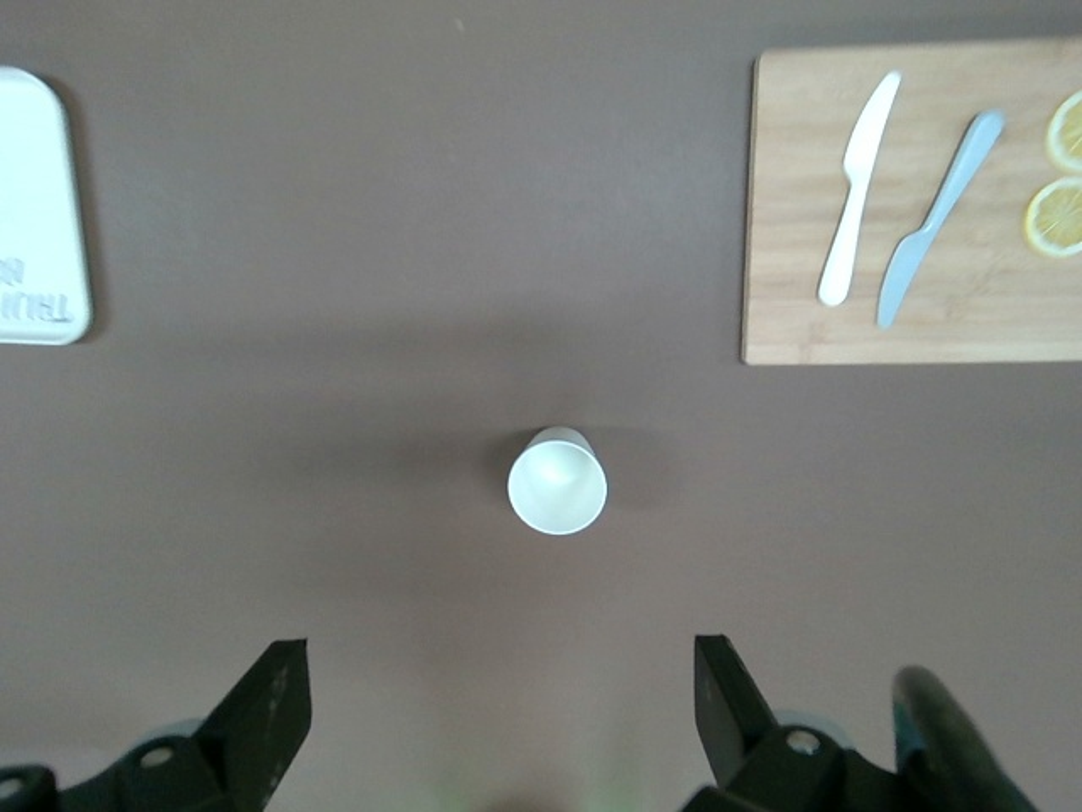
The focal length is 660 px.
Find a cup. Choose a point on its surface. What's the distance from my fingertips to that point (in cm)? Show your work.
Where the fingertips would meet: pixel (501, 647), depth ≈ 16.4 cm
Cup: pixel (558, 489), depth ≈ 55.3 cm
Ahead = object depth - fingertip depth = 55.3 - 16.4 = 38.9 cm
Right of the fingertips ≈ 2.3 cm
Down from the fingertips ≈ 0.8 cm
Total distance = sqrt(ahead^2 + right^2 + down^2) = sqrt(38.9^2 + 2.3^2 + 0.8^2) = 39.0 cm
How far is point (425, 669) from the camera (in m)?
0.640
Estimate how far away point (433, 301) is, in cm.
55.7
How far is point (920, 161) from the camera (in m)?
0.504
